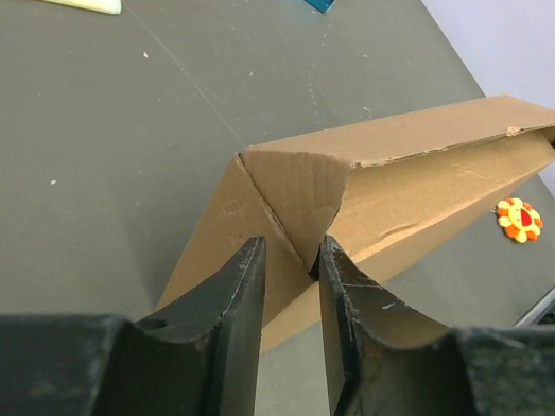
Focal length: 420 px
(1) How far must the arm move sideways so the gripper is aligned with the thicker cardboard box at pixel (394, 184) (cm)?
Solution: 4.9 cm to the right or so.
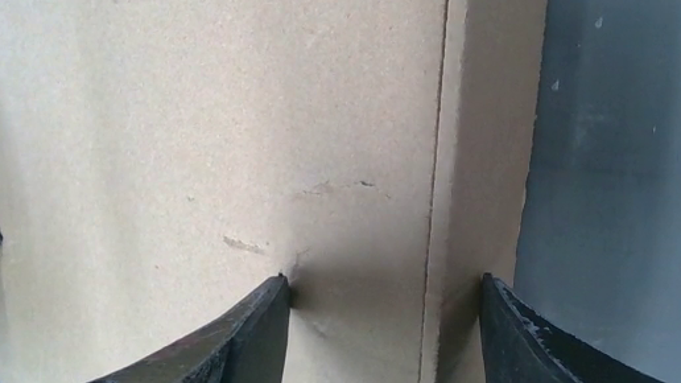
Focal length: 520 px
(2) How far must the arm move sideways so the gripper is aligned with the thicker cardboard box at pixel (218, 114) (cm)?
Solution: 4.8 cm to the left or so.
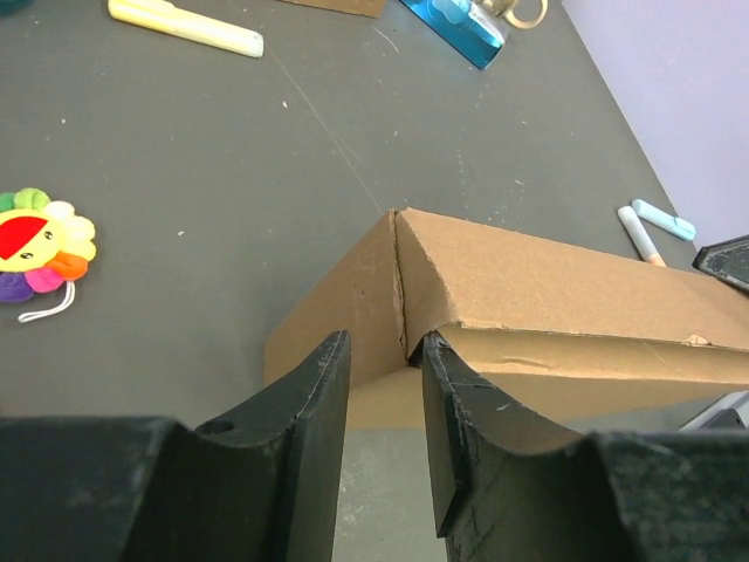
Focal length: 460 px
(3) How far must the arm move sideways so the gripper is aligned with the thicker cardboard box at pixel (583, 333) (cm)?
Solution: 6.9 cm to the right or so.
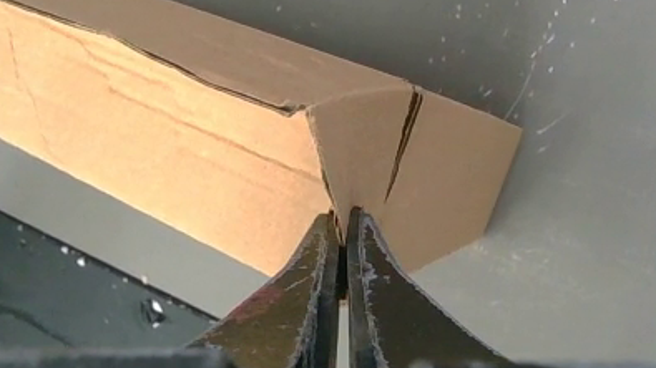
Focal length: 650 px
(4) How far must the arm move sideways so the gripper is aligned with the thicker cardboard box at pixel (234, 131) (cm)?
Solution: 3.0 cm to the left or so.
